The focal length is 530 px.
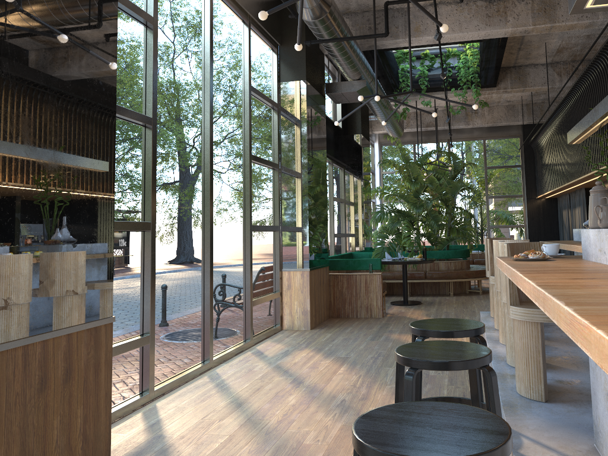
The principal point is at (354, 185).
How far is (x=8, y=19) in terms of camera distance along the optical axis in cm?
236

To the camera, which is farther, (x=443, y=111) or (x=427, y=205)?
(x=443, y=111)

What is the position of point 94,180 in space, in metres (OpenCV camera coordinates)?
(-1.42, -0.03, 2.88)

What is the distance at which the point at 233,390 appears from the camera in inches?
164

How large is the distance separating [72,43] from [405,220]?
8.32 m

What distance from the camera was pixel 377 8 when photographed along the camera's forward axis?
7.60m

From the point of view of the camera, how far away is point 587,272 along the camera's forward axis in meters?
1.86

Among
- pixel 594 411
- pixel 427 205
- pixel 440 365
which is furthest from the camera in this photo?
pixel 427 205

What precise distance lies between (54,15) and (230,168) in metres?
3.07

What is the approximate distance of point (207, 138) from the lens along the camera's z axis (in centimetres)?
507

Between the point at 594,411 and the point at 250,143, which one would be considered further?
the point at 250,143

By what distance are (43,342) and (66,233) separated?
528 mm

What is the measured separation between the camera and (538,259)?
2.59m

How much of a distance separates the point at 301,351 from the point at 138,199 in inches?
97.2

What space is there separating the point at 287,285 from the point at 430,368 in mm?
4947

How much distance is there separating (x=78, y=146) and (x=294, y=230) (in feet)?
14.0

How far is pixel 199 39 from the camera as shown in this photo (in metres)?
5.06

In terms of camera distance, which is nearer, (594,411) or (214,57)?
(594,411)

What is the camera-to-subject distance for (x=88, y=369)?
2.76 m

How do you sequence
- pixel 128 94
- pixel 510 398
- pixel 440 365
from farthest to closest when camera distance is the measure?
pixel 128 94, pixel 510 398, pixel 440 365

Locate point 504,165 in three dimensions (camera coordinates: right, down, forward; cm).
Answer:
(413, -56, 1445)

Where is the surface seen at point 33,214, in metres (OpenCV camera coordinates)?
(-1.49, 0.13, 2.46)

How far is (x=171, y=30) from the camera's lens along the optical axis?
456 cm
